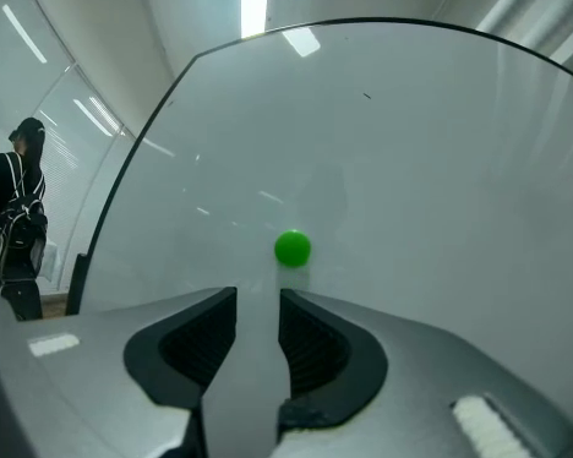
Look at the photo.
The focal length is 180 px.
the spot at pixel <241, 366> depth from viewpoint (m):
0.144
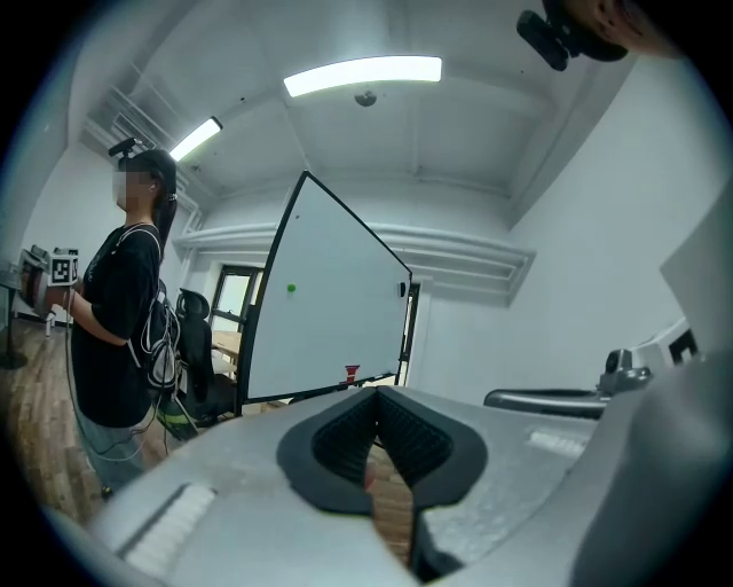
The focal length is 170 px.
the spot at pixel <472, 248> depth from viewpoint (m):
1.595
